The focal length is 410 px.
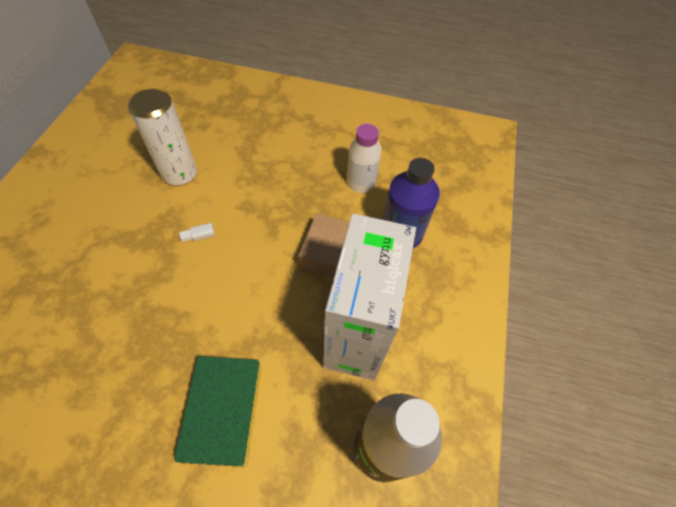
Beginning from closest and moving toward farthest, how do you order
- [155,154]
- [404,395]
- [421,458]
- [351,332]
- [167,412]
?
1. [421,458]
2. [404,395]
3. [351,332]
4. [167,412]
5. [155,154]

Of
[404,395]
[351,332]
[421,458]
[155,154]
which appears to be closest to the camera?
[421,458]

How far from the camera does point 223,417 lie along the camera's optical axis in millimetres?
431

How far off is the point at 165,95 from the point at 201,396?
36.6cm

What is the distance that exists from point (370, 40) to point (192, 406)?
2.278m

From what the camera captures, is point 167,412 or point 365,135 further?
point 365,135

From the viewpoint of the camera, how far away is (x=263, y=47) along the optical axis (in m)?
2.195

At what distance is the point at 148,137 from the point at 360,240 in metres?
0.338

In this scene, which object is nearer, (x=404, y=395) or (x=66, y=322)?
(x=404, y=395)

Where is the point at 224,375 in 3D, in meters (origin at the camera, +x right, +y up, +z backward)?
(-0.124, -0.134, -0.453)

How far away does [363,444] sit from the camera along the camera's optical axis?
34.3 centimetres

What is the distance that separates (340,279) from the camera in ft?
1.151

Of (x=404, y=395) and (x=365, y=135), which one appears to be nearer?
(x=404, y=395)

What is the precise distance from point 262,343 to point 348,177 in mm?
272

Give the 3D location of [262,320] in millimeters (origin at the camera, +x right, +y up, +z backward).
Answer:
(-94, -83, -513)

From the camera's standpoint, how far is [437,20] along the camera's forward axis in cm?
238.3

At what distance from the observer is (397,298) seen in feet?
1.128

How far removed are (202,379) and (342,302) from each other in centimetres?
21.0

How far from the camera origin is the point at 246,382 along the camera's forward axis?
0.450m

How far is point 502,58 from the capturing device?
7.289 feet

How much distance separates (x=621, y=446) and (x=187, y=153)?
4.785 ft

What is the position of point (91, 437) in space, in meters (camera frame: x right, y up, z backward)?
(-0.262, -0.196, -0.439)

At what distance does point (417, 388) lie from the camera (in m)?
0.478
